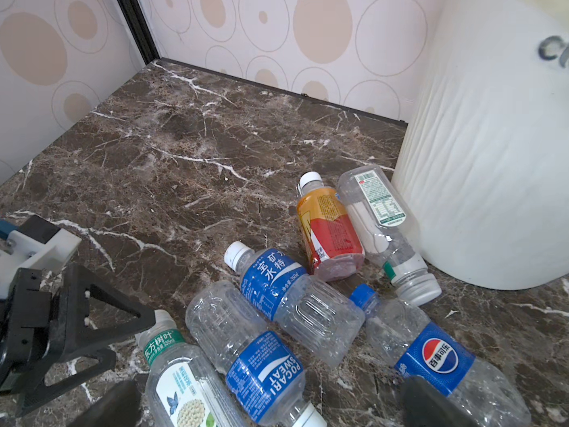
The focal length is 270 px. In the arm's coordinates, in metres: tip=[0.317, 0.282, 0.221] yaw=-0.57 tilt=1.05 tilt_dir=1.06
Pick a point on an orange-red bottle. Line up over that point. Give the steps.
Orange-red bottle: pixel (328, 228)
Where the gripper would land: (287, 412)
Gap right in the image: about 0.051 m
Gap up in the image: about 0.161 m
Image right, in the arm's axes = (cos(yaw), sin(yaw)) = (cos(-0.57), sin(-0.57)) = (0.842, -0.540)
Image up, in the arm's axes = (-sin(yaw), cos(yaw)) = (0.540, 0.842)
Move = gap right * image right + gap up * image up = 0.051 * (0.842, -0.540) + 0.161 * (0.540, 0.842) = (0.130, 0.108) m
New position = tip + move = (0.317, 0.282) + (0.130, 0.108) = (0.447, 0.390) m
Distance to move = sqrt(0.130^2 + 0.108^2) = 0.169 m
Lined up before the move (within 0.02 m)? 0.169 >= 0.02, so no
